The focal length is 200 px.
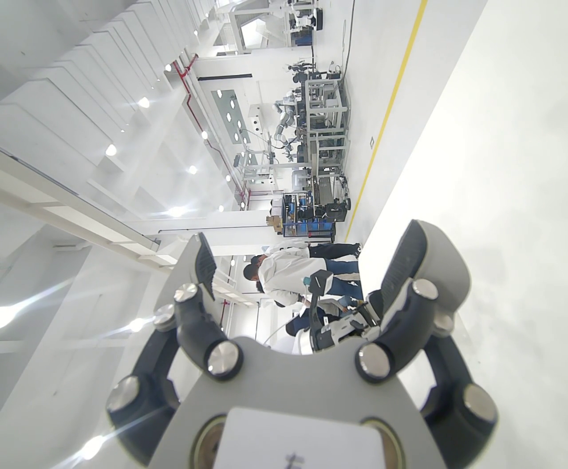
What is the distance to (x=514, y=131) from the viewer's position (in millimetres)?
213

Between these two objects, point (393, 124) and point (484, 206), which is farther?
point (393, 124)

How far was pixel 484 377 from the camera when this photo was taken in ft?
0.833

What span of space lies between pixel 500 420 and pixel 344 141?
4155mm

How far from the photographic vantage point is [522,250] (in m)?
0.208

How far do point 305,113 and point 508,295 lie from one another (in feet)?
13.667

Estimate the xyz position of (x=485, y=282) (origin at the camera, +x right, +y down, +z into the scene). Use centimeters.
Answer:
(23.5, 8.0, 25.3)

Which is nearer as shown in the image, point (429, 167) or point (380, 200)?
point (429, 167)

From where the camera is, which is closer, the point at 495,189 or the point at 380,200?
the point at 495,189

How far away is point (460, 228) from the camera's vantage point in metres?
0.293

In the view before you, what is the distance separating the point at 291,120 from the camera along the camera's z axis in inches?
154.96

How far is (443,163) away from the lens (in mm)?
328

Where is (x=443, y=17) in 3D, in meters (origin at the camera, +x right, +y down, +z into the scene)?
(0.887, -1.259, 1.229)

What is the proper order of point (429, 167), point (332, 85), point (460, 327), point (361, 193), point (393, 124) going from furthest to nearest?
1. point (332, 85)
2. point (361, 193)
3. point (393, 124)
4. point (429, 167)
5. point (460, 327)

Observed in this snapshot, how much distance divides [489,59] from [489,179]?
5.70 inches

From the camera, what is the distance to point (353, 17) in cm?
310.1

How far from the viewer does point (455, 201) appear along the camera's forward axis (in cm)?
30.3

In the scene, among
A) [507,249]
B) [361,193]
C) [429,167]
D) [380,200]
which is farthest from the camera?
[361,193]

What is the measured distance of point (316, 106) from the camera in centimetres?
388.5

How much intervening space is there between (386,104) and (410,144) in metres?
0.728

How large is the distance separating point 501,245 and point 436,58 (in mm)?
1662

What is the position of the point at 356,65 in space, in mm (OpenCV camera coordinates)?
(860, -2410, 3089)

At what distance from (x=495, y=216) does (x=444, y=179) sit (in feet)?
0.359
